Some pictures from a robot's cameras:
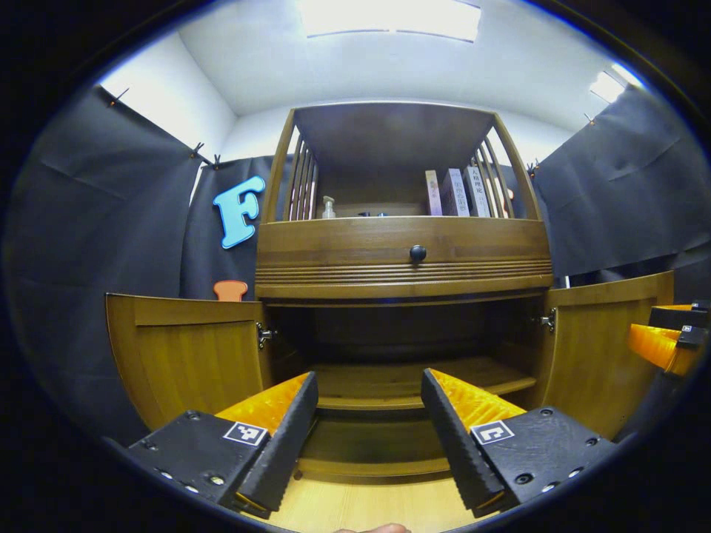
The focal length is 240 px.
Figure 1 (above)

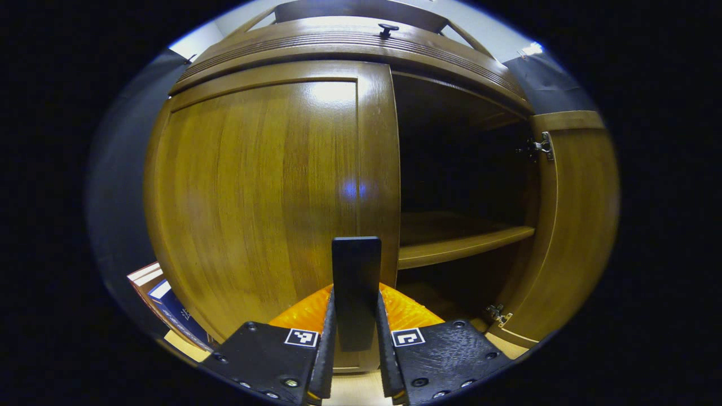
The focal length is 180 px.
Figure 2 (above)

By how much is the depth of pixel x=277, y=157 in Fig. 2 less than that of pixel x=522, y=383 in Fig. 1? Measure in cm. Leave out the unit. 19
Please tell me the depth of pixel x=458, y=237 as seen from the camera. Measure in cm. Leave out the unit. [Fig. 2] 19
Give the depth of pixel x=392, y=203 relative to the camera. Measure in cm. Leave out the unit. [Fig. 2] 14
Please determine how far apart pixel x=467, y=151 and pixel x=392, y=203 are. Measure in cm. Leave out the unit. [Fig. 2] 33
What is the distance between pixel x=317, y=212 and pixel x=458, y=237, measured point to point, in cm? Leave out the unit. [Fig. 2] 17
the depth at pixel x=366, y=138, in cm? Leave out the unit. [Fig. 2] 13
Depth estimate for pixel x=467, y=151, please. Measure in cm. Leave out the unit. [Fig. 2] 34
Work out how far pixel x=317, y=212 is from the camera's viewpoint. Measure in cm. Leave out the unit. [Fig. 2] 13
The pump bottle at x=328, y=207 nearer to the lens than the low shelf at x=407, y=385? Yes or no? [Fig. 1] No
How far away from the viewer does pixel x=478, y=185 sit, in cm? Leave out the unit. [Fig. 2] 32
